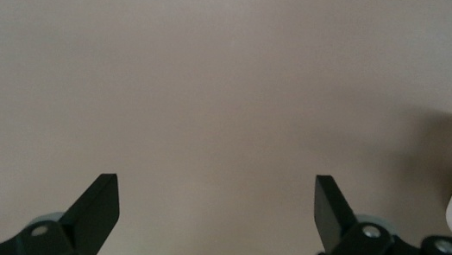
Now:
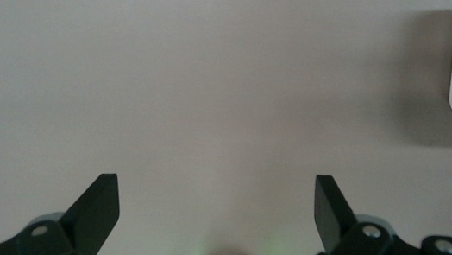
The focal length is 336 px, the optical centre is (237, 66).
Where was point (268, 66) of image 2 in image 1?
[273, 118]
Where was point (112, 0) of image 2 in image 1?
[142, 8]
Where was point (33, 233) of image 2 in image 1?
on the gripper
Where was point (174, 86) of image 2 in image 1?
[176, 108]
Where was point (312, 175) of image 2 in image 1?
[285, 238]
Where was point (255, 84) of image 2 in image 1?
[255, 131]
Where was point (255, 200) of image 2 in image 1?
[221, 243]
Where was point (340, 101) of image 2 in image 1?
[334, 175]
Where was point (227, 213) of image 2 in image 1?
[190, 247]
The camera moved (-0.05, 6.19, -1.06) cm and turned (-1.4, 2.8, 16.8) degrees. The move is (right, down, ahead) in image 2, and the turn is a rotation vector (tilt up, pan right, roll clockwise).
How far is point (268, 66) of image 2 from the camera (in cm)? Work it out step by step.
In image 1: (273, 118)
Lens distortion: small
Without the rotation = (273, 118) rotated by (1.4, -2.8, -16.8) degrees = (269, 99)
Shift in y = 99 - 66 = 33 px
Pixels from centre = 99 - 66 = 33 px
Depth = (focal length * move down - pixels from centre * move ahead) / shift = (336 * 6.19 - 33 * (-1.06)) / 33 = (2079.84 - (-34.98)) / 33 = 2114.82 / 33 = 64.1 cm
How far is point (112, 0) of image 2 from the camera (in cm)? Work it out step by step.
In image 1: (142, 8)
Lens distortion: small
Without the rotation = (142, 8) rotated by (1.4, -2.8, -16.8) degrees = (110, 32)
Shift in y = 32 - 0 = 32 px
Pixels from centre = 32 - 66 = -34 px
Depth = (focal length * move down - pixels from centre * move ahead) / shift = (336 * 6.19 - (-34) * (-1.06)) / 32 = (2079.84 - 36.04) / 32 = 2043.8 / 32 = 63.9 cm
